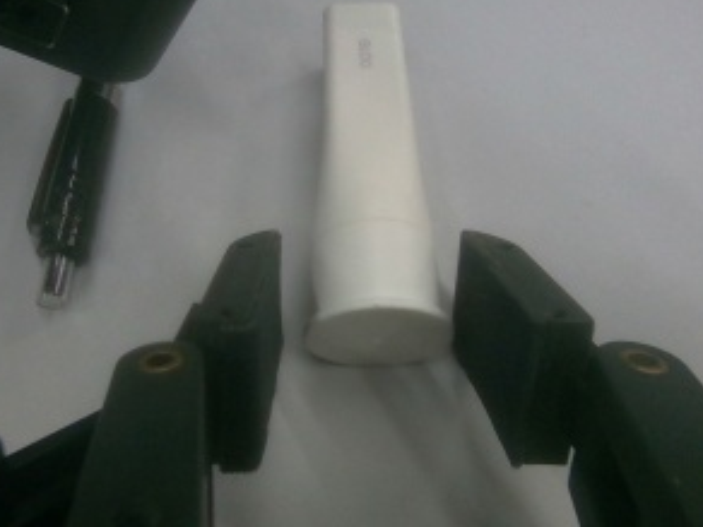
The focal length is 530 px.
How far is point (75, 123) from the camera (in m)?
0.13
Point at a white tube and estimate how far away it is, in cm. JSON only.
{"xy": [381, 326], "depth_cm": 8.6}
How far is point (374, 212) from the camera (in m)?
0.09
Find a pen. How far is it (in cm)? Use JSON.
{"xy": [68, 188], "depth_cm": 11.7}
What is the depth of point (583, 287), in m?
0.12
